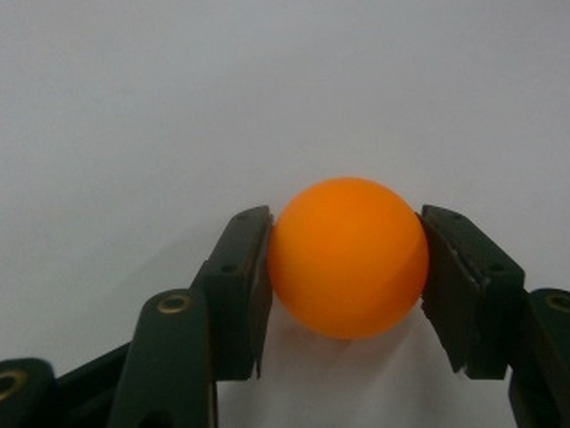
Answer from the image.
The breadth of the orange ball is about thirty-three millimetres.
